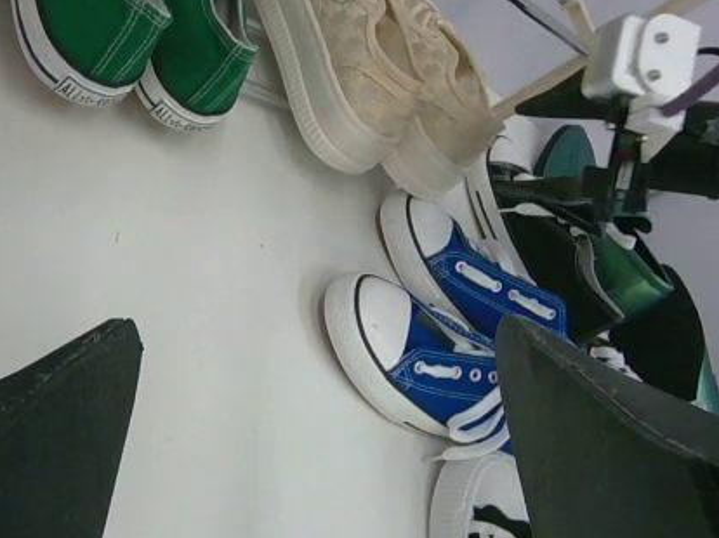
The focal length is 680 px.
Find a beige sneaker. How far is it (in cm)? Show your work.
Position in the image: (334, 28)
Opposite edges: (274, 54), (405, 8)
Size in pixels = √((405 - 274)² + (54 - 8)²) = 139 px
Real size ≈ 10.4 cm
Depth = focal length × real size / size in pixels = 680 × 10.4 / 139 = 50.9 cm
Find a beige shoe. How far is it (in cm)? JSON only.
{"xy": [454, 125], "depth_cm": 52.6}
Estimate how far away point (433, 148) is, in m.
0.531
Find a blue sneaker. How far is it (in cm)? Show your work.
Position in the image: (424, 368)
Opposite edges: (389, 419), (446, 314)
Size in pixels = √((446 - 389)² + (419 - 314)²) = 119 px
Real size ≈ 8.7 cm
Depth = focal length × real size / size in pixels = 680 × 8.7 / 119 = 49.7 cm
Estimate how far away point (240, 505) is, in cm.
37.5
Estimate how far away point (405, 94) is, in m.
0.487
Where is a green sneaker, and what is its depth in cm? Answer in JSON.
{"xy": [91, 16], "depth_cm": 33.6}
